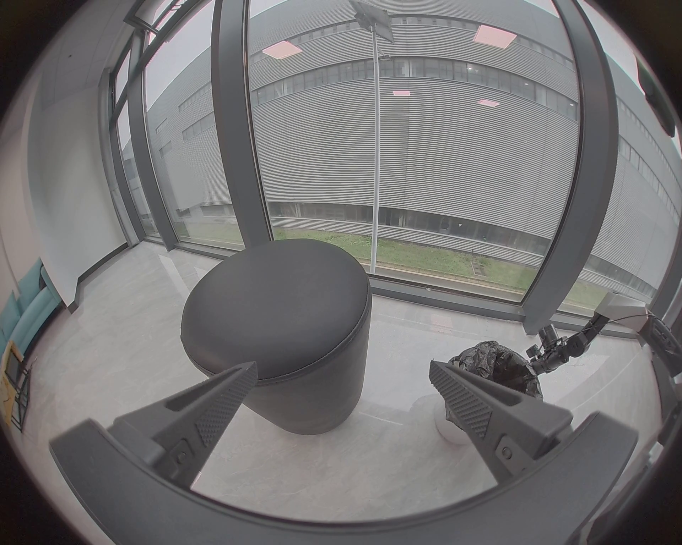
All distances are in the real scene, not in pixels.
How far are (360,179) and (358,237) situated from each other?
0.257 metres

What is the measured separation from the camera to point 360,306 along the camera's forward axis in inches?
9.14

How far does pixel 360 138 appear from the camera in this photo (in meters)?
0.591

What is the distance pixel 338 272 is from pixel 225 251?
129.6 cm

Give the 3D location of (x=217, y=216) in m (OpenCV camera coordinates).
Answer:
(-0.849, -0.393, 1.089)

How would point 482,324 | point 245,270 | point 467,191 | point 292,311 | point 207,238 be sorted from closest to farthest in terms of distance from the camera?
1. point 292,311
2. point 245,270
3. point 467,191
4. point 482,324
5. point 207,238

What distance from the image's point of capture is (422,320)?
0.744 m

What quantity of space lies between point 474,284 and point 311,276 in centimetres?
81.1

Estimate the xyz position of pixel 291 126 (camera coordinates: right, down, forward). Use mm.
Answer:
(-211, -618, 633)

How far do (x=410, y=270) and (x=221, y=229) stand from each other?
4.083 ft

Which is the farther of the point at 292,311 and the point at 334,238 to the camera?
the point at 334,238

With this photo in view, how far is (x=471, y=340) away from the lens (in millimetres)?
641

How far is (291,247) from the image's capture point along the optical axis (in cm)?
35.6

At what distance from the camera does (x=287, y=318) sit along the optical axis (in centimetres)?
21.4

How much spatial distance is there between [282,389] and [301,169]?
0.818 meters

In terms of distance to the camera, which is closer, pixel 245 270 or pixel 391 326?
pixel 245 270

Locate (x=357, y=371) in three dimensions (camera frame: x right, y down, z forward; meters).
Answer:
(0.026, 0.163, 0.283)

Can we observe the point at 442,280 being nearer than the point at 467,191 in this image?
No

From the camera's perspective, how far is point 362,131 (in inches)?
22.59

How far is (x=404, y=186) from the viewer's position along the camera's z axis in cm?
64.2

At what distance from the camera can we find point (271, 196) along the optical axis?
861 millimetres

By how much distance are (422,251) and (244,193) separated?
33.91 inches

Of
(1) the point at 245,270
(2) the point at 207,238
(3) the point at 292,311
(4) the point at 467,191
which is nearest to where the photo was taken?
(3) the point at 292,311
